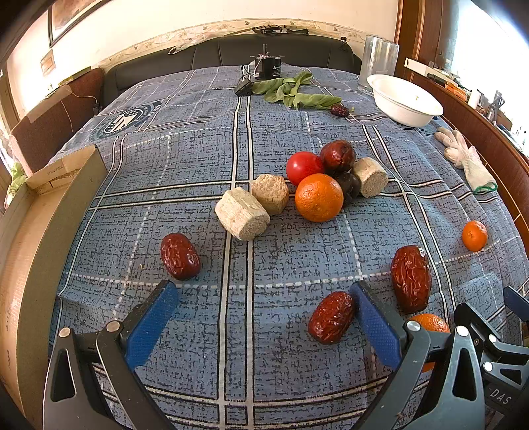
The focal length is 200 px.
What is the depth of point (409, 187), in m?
0.17
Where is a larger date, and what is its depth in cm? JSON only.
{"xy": [411, 278], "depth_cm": 9.5}
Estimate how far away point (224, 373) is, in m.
0.08
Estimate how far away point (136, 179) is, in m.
0.17
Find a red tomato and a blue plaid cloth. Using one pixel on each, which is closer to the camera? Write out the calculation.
Red tomato: pixel (303, 167), depth ≈ 14.0 cm
Blue plaid cloth: pixel (238, 148), depth ≈ 18.3 cm
Depths: 14.0 < 18.3
Closer: red tomato
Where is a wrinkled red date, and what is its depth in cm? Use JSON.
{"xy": [332, 316], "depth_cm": 8.7}
